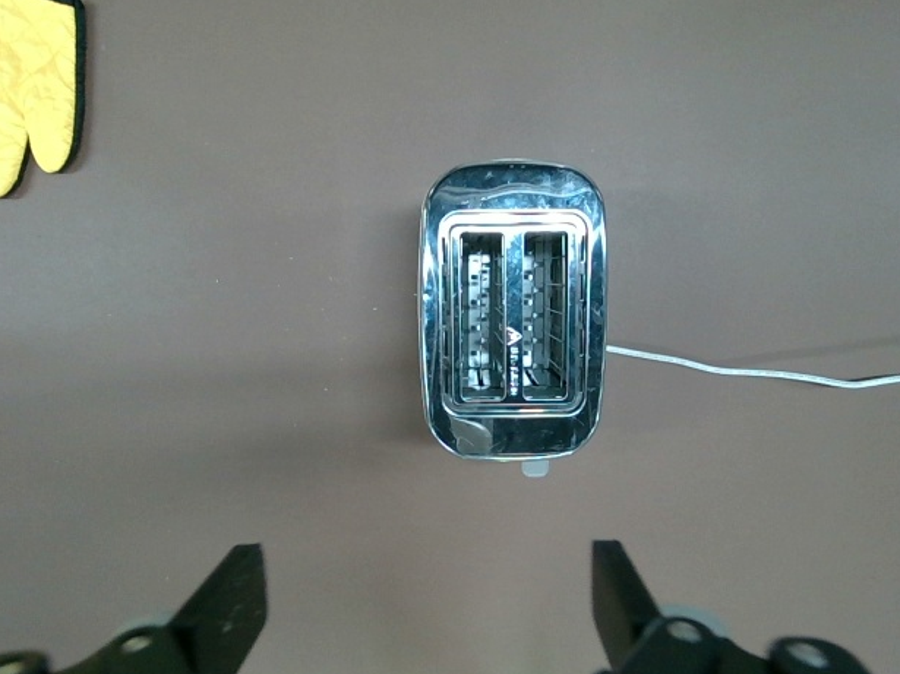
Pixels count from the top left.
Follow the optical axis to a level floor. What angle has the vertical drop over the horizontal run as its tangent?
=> Around 84°
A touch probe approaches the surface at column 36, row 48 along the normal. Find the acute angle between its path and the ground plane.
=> Around 87°
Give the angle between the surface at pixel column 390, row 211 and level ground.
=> Around 0°
